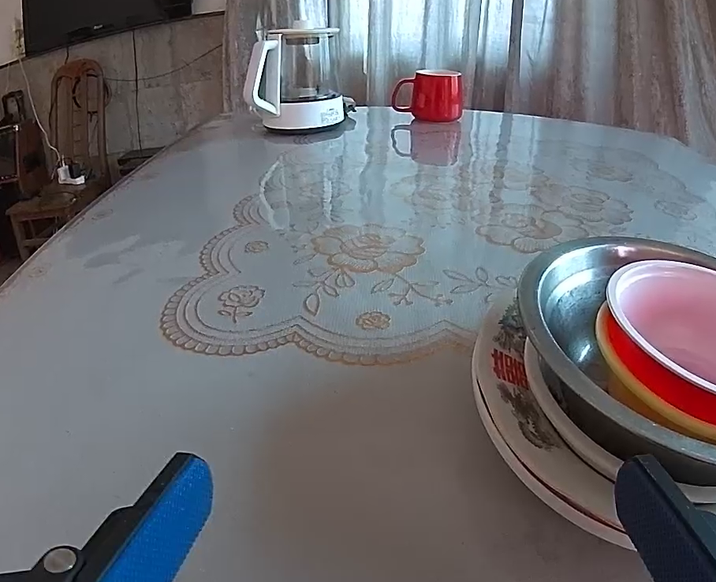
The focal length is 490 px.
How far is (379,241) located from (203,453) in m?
0.24

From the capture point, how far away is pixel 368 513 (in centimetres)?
19.0

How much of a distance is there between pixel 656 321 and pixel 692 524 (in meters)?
0.17

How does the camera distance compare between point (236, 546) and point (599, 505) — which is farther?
point (236, 546)

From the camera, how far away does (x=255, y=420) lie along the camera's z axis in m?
0.24

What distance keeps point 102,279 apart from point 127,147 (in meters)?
2.10

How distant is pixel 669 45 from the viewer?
1.41m

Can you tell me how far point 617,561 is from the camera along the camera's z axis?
0.513 ft

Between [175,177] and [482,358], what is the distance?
1.627 ft

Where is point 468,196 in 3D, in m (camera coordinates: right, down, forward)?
(0.114, -0.099, 0.492)

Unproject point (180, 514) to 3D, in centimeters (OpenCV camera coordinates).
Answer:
(-3.9, 4.7, 9.2)

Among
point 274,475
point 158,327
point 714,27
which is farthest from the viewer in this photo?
point 714,27

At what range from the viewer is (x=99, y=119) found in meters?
1.98

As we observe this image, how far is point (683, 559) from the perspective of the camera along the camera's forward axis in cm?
6.4

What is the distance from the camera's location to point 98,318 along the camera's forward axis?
320 millimetres

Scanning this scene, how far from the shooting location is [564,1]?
154.4cm

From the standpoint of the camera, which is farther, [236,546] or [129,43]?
[129,43]
